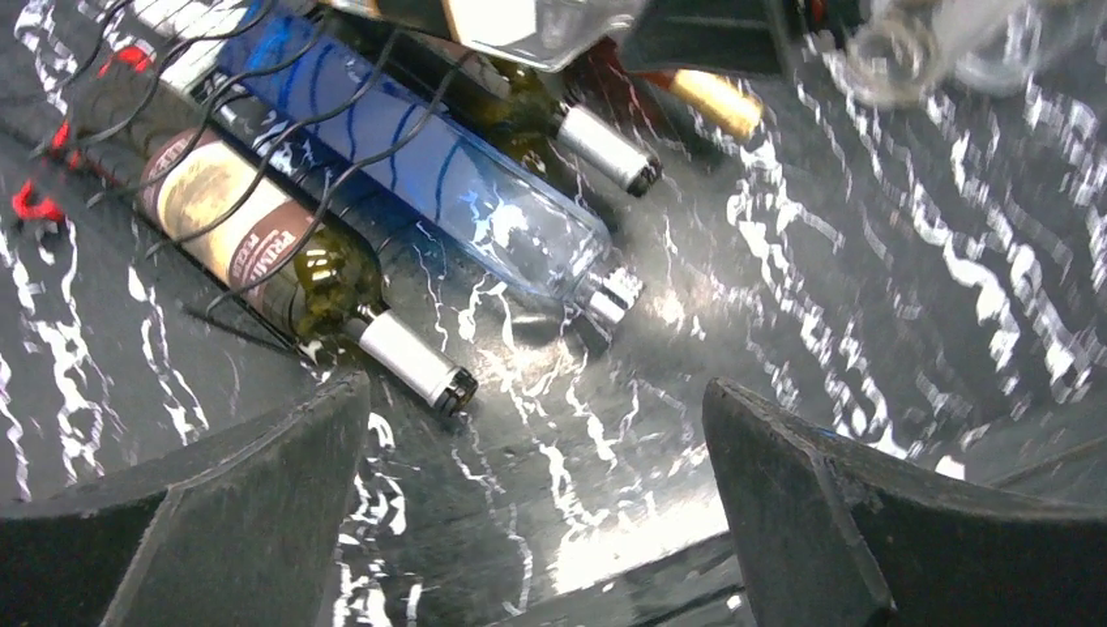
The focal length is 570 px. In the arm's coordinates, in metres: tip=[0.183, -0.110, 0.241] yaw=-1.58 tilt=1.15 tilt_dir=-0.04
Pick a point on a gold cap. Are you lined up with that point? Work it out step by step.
Gold cap: at (705, 90)
Spot straight below the gripper: (516, 439)
Error right in the image ≈ 0.126 m
Error up in the image ≈ 0.230 m
Image right, in the arm's axes = (cos(yaw), sin(yaw)) = (cos(-1.58), sin(-1.58)) = (-0.009, -1.000)
Image up, in the arm's axes = (-sin(yaw), cos(yaw)) = (1.000, -0.009)
Move = error right × image right + error up × image up = 0.126 × (-0.009, -1.000) + 0.230 × (1.000, -0.009) = (0.229, -0.128) m
Goal = tip + move = (0.183, -0.110) + (0.229, -0.128) = (0.412, -0.238) m
Length of the move = √(0.229² + (-0.128)²) = 0.262 m
Lined up (within 0.02 m)? 0.262 ≥ 0.02, so no
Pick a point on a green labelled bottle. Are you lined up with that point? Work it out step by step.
Green labelled bottle: at (320, 299)
Spot straight below the gripper: (516, 439)
Error right in the image ≈ -0.113 m
Error up in the image ≈ 0.073 m
Image right, in the arm's axes = (cos(yaw), sin(yaw)) = (cos(-1.58), sin(-1.58)) = (-0.009, -1.000)
Image up, in the arm's axes = (-sin(yaw), cos(yaw)) = (1.000, -0.009)
Move = error right × image right + error up × image up = -0.113 × (-0.009, -1.000) + 0.073 × (1.000, -0.009) = (0.074, 0.112) m
Goal = tip + move = (0.183, -0.110) + (0.074, 0.112) = (0.257, 0.002) m
Length of the move = √(0.074² + 0.112²) = 0.134 m
Lined up (within 0.02 m)? 0.134 ≥ 0.02, so no
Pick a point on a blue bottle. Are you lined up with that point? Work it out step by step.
Blue bottle: at (513, 221)
Spot straight below the gripper: (516, 439)
Error right in the image ≈ -0.004 m
Error up in the image ≈ 0.116 m
Image right, in the arm's axes = (cos(yaw), sin(yaw)) = (cos(-1.58), sin(-1.58)) = (-0.009, -1.000)
Image up, in the arm's axes = (-sin(yaw), cos(yaw)) = (1.000, -0.009)
Move = error right × image right + error up × image up = -0.004 × (-0.009, -1.000) + 0.116 × (1.000, -0.009) = (0.116, 0.003) m
Goal = tip + move = (0.183, -0.110) + (0.116, 0.003) = (0.299, -0.107) m
Length of the move = √(0.116² + 0.003²) = 0.116 m
Lined up (within 0.02 m)? 0.116 ≥ 0.02, so no
